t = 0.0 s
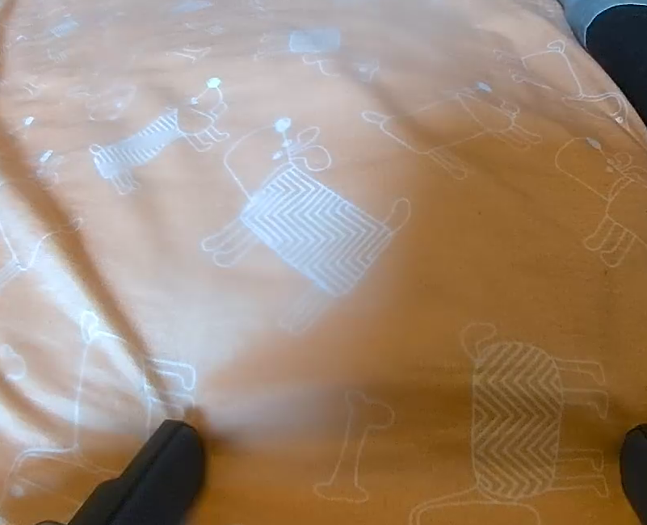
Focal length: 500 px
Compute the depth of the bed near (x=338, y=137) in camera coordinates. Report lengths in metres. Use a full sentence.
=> The camera's distance to the bed near (x=338, y=137) comes out to 0.144 m.
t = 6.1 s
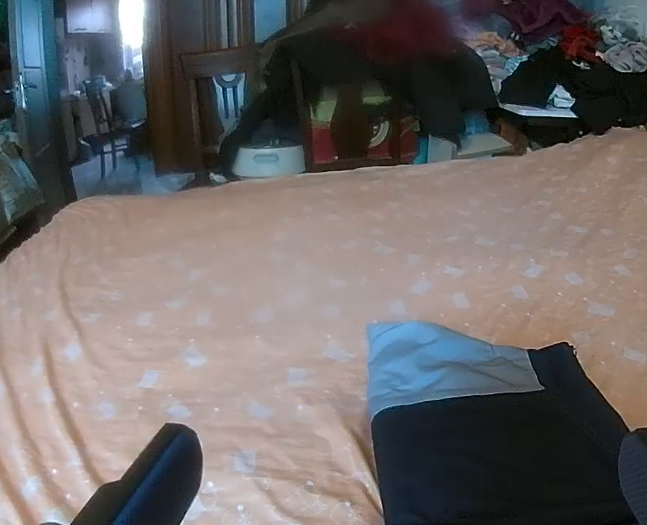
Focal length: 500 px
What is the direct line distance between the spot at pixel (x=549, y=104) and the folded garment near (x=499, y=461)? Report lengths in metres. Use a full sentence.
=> The distance of the spot at pixel (x=549, y=104) from the folded garment near (x=499, y=461) is about 1.388 m.
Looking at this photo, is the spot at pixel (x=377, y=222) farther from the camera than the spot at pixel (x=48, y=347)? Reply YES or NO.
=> YES.
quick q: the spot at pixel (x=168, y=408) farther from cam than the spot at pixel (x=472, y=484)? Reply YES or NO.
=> YES.
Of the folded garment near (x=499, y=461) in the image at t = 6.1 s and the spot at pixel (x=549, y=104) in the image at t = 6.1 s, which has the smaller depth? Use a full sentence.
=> Between the folded garment near (x=499, y=461) in the image at t = 6.1 s and the spot at pixel (x=549, y=104) in the image at t = 6.1 s, the one closer to the camera is the folded garment near (x=499, y=461) in the image at t = 6.1 s.
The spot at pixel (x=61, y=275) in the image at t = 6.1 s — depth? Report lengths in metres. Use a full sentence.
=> The depth of the spot at pixel (x=61, y=275) in the image at t = 6.1 s is 0.926 m.
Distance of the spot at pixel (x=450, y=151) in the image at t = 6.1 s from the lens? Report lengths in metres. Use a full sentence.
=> The spot at pixel (x=450, y=151) in the image at t = 6.1 s lies at roughly 1.567 m from the camera.
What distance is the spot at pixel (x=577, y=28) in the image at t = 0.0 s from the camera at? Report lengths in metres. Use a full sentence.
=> The camera sees the spot at pixel (x=577, y=28) in the image at t = 0.0 s at a depth of 0.211 m.
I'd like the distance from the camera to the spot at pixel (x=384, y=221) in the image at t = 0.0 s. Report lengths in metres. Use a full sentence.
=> The camera's distance to the spot at pixel (x=384, y=221) in the image at t = 0.0 s comes out to 0.119 m.
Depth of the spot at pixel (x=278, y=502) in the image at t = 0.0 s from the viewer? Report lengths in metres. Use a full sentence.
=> The distance from the camera to the spot at pixel (x=278, y=502) in the image at t = 0.0 s is 0.089 m.
